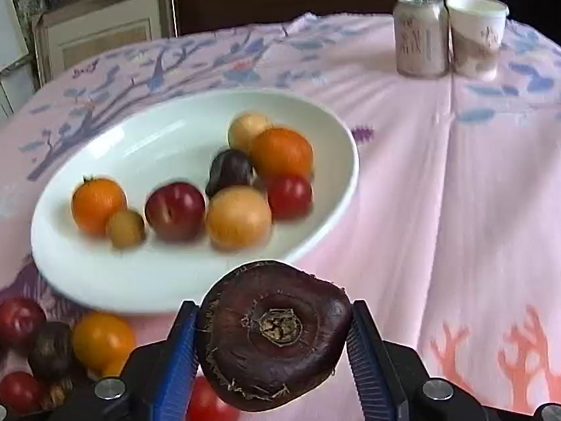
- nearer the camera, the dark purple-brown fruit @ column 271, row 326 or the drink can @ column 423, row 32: dark purple-brown fruit
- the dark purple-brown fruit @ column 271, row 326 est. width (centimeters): 4
